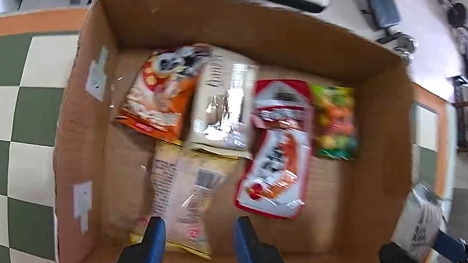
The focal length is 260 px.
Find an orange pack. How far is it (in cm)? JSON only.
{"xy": [155, 94], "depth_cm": 23.9}
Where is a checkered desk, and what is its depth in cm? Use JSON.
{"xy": [5, 132], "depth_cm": 26.4}
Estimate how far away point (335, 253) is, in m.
0.29
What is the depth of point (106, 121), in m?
0.26
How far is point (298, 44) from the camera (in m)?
0.23
